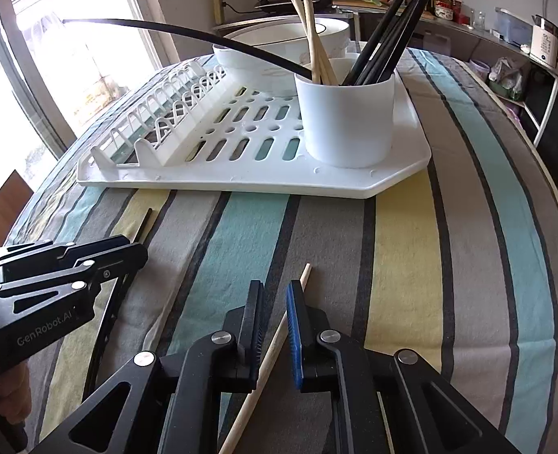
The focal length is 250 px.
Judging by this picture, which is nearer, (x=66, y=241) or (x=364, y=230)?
(x=364, y=230)

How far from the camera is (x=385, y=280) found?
0.421 ft

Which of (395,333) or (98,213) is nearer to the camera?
(395,333)

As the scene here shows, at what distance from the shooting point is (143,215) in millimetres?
189

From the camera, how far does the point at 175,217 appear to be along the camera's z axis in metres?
0.181

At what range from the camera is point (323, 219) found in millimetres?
158

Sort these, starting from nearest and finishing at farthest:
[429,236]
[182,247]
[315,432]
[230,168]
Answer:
1. [315,432]
2. [429,236]
3. [182,247]
4. [230,168]

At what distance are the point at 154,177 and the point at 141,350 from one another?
14.3cm

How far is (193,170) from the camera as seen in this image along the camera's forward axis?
19.4cm

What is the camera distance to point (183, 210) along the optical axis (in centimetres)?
18.3

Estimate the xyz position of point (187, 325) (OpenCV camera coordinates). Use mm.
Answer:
(-52, 56, 129)

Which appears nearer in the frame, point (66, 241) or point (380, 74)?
point (380, 74)

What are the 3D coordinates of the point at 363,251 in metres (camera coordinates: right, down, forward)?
(0.050, 0.014, 0.141)

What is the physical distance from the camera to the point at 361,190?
0.143m

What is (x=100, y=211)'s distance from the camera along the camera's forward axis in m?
0.204

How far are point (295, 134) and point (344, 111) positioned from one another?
7.7cm

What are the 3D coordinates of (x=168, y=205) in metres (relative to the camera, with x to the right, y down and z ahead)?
(-0.089, -0.018, 0.190)

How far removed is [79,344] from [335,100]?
0.240 metres

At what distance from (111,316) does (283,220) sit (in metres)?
0.139

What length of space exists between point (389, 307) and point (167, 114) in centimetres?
33.3

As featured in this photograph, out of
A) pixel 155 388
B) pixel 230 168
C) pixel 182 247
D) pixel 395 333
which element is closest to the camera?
pixel 155 388

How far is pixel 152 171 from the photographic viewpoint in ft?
0.671

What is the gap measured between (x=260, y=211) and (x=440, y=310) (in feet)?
0.427
